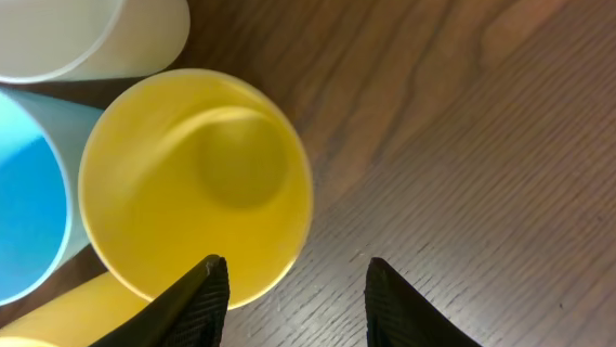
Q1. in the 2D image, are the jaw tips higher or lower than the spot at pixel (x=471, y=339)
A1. higher

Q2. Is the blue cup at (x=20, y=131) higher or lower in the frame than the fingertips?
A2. higher

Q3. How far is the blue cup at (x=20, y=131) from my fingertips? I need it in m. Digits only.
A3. 0.14

